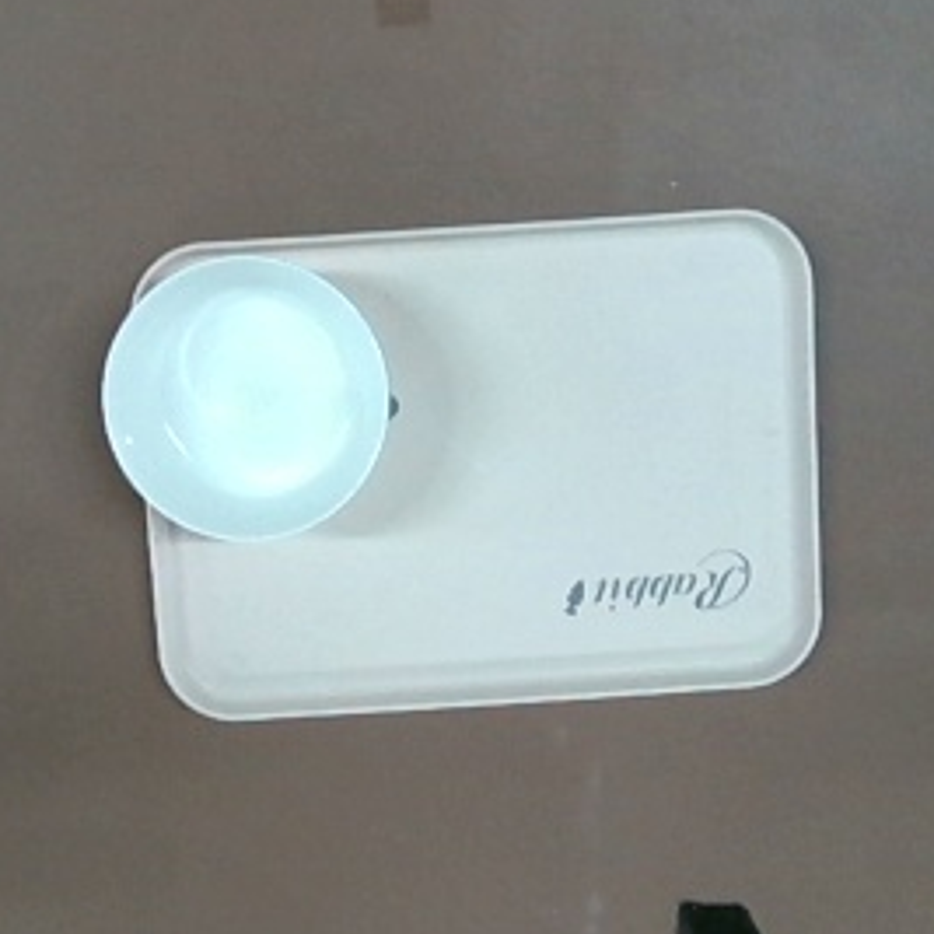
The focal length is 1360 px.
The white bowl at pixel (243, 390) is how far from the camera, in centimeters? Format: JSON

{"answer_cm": 60.0}

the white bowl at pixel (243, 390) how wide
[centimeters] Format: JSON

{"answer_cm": 11.9}

